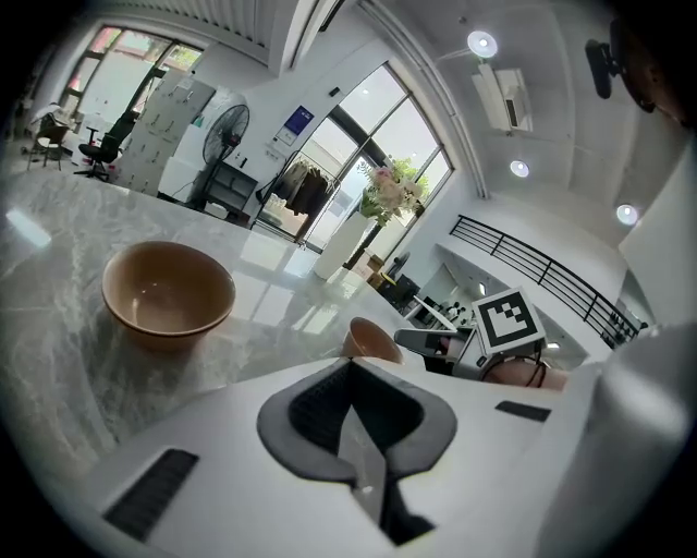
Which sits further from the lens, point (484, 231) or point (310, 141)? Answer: Point (484, 231).
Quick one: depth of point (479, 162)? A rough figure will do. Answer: 3.3 meters.
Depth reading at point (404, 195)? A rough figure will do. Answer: 0.4 meters.
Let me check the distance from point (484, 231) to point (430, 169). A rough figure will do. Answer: 2.4 meters.
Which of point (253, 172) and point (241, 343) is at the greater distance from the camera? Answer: Point (253, 172).
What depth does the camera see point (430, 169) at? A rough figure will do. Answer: 3.8 meters.
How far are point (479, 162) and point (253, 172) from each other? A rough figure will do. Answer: 5.6 meters.
